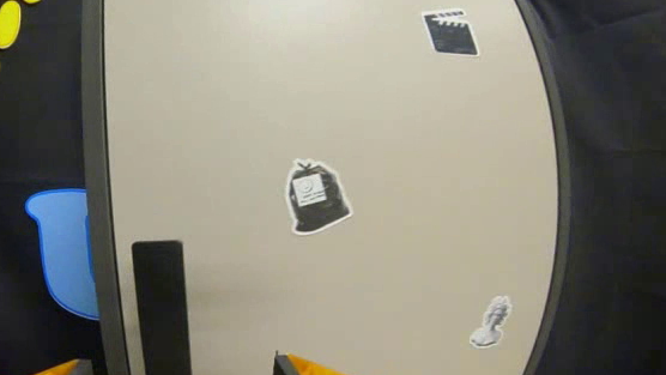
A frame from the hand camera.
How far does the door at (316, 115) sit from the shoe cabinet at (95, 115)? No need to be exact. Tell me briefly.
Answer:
roughly 6 inches
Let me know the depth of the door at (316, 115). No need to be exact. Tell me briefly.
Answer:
Close to 10 inches.
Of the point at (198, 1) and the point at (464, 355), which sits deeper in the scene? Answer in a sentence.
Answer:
The point at (464, 355), it's more distant.
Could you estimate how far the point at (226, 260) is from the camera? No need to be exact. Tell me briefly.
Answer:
Around 9 inches.
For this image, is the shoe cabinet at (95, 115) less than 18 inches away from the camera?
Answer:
Yes.
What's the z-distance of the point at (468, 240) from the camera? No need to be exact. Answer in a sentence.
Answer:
Its depth is about 11 inches.
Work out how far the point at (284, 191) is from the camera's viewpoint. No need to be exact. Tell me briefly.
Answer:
Estimated at 10 inches.
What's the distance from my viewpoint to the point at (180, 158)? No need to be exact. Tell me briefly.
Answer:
Roughly 9 inches.
